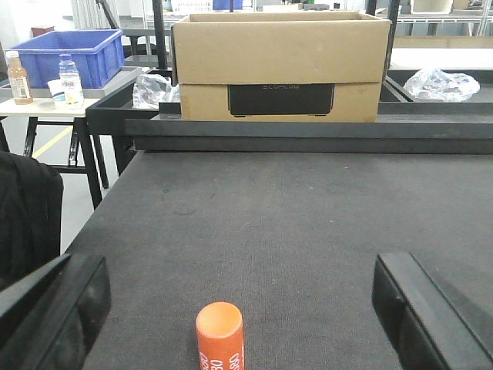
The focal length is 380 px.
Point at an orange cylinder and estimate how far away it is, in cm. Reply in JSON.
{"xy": [219, 320], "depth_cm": 35.9}
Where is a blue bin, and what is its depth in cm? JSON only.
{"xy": [96, 50], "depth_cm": 155.6}
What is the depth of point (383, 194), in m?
0.733
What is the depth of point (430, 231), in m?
0.625
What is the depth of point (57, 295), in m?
0.088
